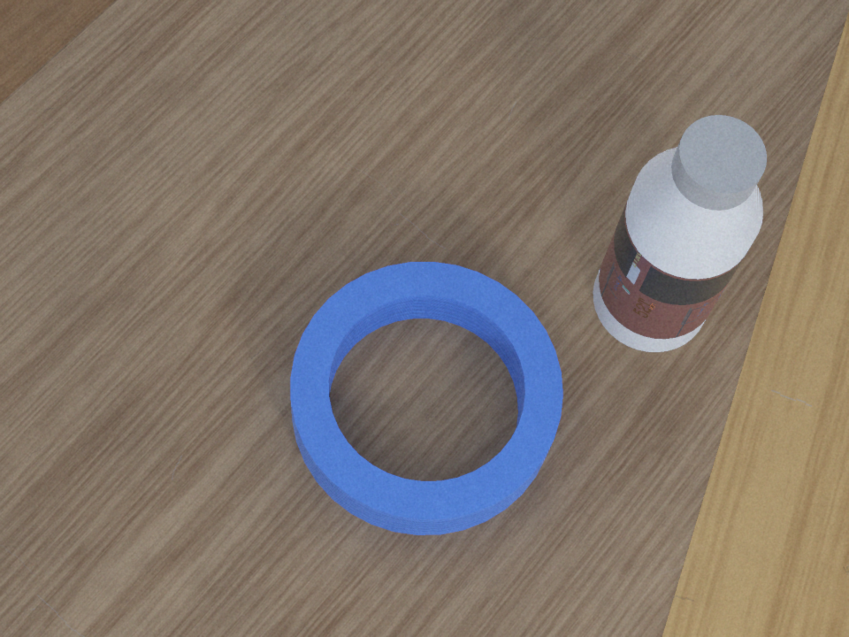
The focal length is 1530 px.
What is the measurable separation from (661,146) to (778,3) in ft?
0.312

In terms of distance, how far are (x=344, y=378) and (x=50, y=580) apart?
0.450 ft

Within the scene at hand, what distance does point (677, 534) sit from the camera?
1.961 ft

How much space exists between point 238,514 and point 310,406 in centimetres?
5.1

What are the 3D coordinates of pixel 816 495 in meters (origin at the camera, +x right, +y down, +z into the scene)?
(0.156, 0.070, 0.607)

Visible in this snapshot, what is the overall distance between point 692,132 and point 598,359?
13.2 cm

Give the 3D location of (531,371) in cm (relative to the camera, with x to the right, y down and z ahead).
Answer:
(4.2, 2.0, 59.4)

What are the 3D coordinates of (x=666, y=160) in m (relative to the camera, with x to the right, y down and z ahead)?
(0.086, -0.056, 0.542)

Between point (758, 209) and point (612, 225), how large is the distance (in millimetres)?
109

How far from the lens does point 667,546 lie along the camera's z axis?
0.596 meters

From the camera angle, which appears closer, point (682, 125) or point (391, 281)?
point (391, 281)

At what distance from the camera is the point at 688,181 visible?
0.518 m

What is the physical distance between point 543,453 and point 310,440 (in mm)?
88

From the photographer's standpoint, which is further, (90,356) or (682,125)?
(682,125)

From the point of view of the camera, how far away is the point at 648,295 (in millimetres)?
579

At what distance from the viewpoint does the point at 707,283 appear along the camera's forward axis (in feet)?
1.845

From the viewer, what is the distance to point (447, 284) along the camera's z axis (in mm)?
606

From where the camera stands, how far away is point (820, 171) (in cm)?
66.2

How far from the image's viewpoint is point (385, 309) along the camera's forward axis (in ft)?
1.991

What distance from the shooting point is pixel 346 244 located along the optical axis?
2.087ft
